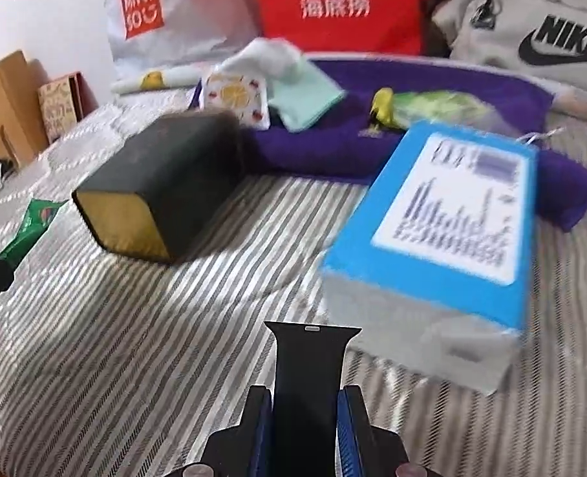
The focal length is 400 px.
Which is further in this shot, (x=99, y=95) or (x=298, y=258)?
(x=99, y=95)

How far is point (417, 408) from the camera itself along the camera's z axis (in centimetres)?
17.2

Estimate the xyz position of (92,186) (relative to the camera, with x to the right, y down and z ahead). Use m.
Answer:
(-0.139, -0.040, 0.252)

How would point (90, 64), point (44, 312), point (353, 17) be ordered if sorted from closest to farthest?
1. point (44, 312)
2. point (353, 17)
3. point (90, 64)

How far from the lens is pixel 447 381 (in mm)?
176

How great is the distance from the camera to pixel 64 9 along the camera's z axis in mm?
716

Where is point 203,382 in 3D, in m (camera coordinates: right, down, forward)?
(-0.049, 0.076, 0.200)

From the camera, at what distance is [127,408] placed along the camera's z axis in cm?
19.2

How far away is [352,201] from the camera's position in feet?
0.982

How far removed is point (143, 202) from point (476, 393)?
0.715ft

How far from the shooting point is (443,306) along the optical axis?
0.145m

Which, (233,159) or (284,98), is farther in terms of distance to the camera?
(284,98)

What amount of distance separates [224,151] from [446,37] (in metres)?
0.391

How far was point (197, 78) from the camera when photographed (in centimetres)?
54.3

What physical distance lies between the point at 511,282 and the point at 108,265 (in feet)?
0.885

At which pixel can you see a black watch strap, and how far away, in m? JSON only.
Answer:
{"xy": [303, 439], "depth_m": 0.110}

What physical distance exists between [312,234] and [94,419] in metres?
0.185

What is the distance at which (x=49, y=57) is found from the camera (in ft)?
2.691
